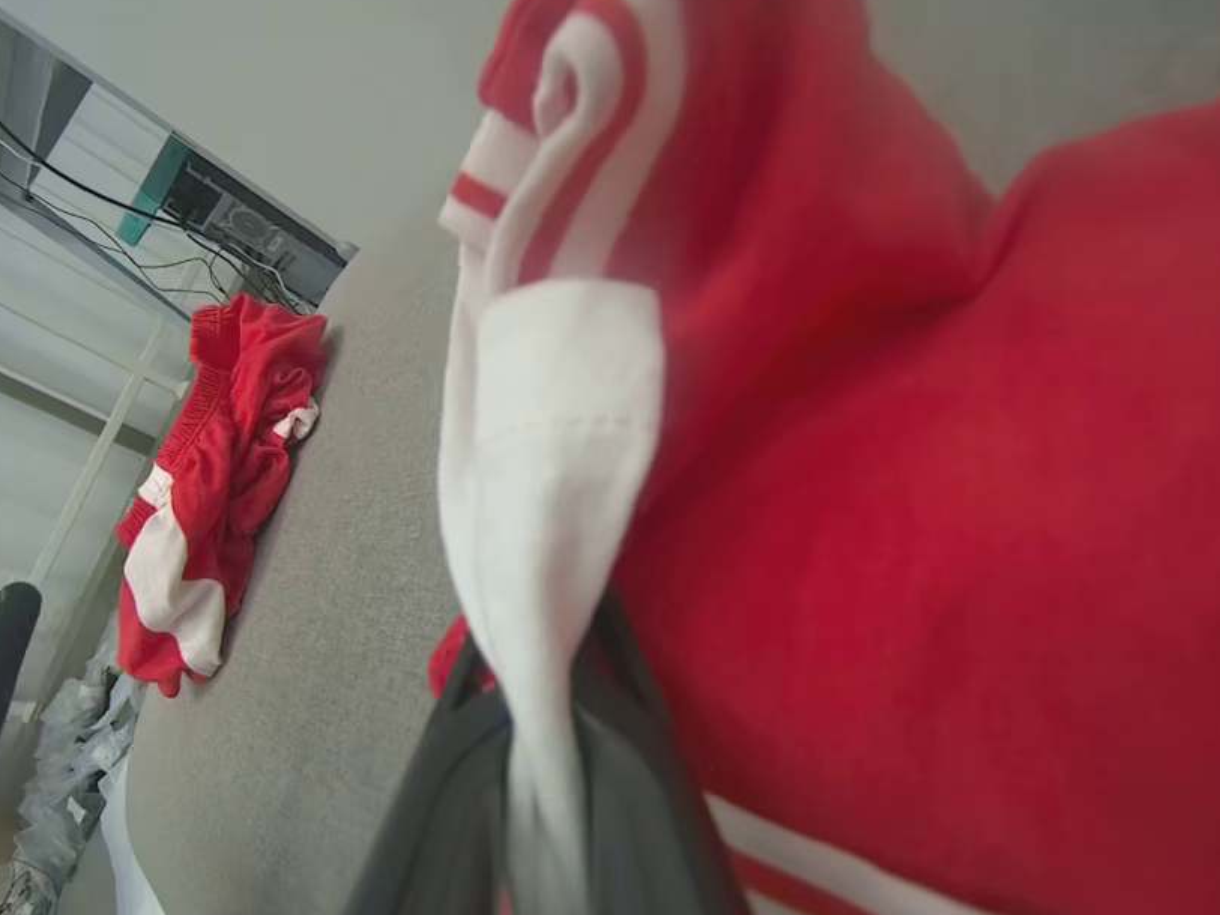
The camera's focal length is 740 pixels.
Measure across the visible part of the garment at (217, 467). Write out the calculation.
Real size ~ 22.3 cm
Edge pixels: (141, 677), (277, 306)
Size in pixels = sqrt((277 - 141)**2 + (677 - 306)**2) = 395 px
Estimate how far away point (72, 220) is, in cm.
146.6
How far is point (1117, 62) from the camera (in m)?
0.129
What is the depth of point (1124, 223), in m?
0.112
